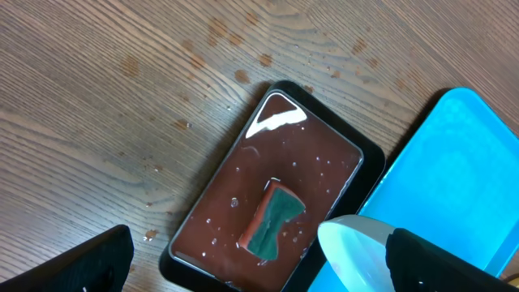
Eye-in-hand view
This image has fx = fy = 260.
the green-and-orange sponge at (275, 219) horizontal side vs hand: right
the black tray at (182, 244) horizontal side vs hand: left
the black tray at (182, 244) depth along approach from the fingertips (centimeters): 17.2
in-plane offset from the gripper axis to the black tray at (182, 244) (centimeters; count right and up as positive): [-9.8, -18.4]
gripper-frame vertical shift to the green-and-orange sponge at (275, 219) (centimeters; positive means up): -16.5
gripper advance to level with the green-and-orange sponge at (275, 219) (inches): 7.8
